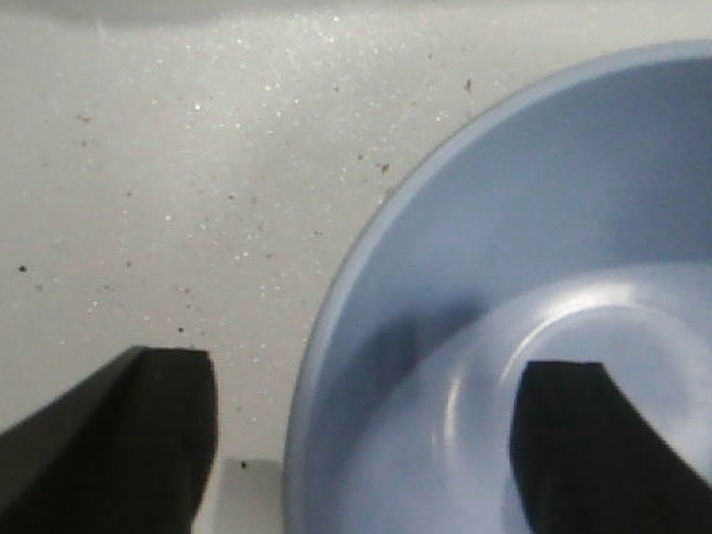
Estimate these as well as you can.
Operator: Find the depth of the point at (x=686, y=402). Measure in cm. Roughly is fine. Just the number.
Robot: 16
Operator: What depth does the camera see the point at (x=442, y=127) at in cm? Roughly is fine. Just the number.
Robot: 17
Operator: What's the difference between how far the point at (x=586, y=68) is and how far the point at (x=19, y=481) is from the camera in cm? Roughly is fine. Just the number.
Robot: 3
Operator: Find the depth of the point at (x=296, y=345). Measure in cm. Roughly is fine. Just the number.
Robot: 16
